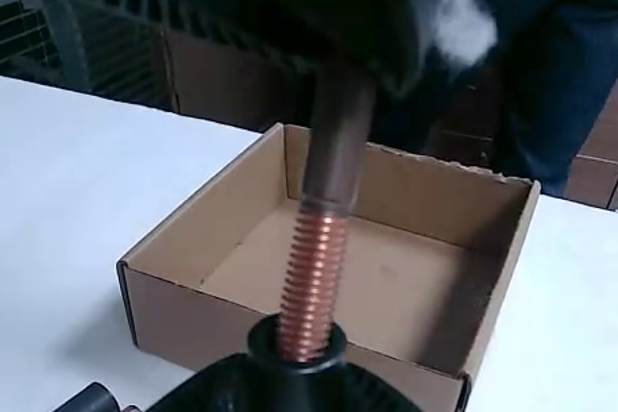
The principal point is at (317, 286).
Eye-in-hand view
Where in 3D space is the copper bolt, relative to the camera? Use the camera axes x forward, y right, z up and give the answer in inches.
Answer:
(4.6, 0.0, 0.0)
